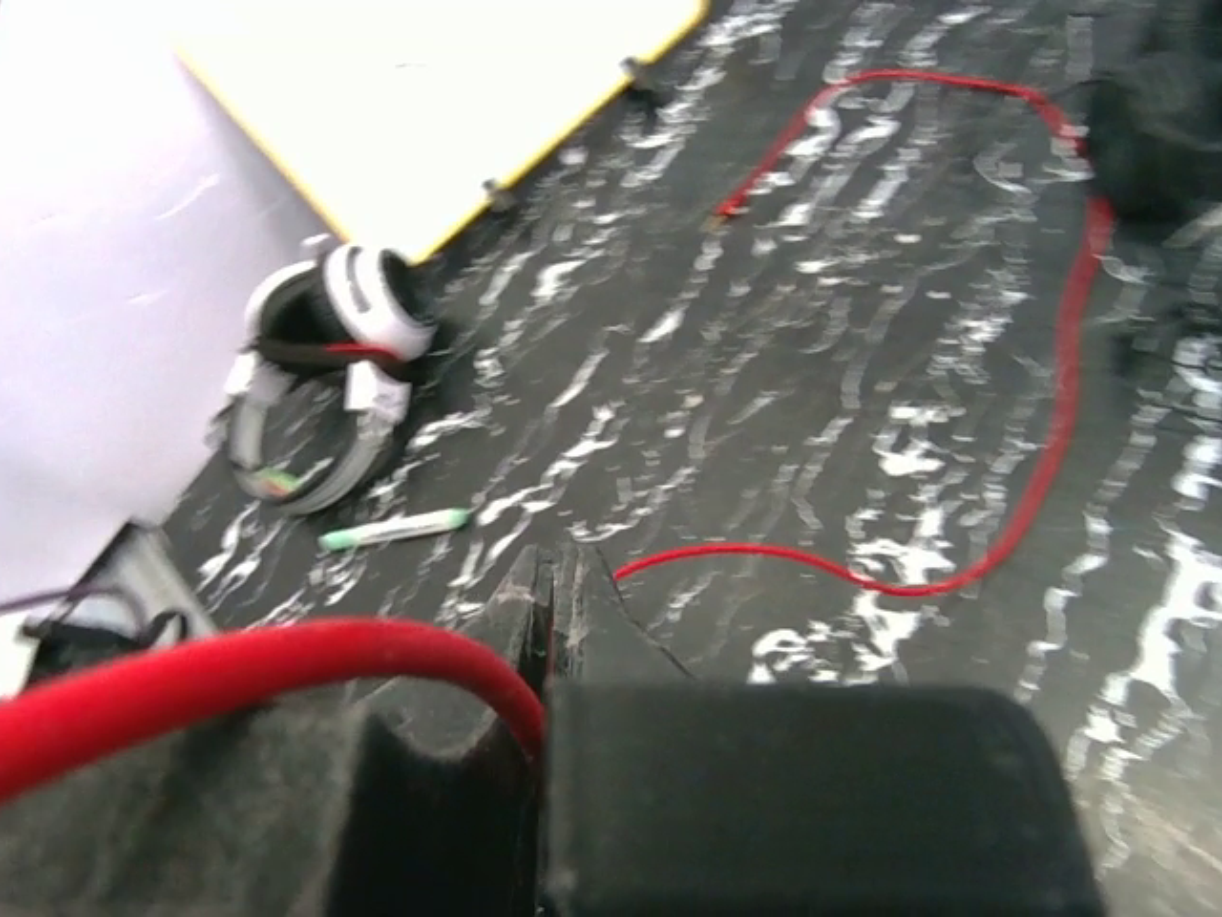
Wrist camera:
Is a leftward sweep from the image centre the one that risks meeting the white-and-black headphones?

yes

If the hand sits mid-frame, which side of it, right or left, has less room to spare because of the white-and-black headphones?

left

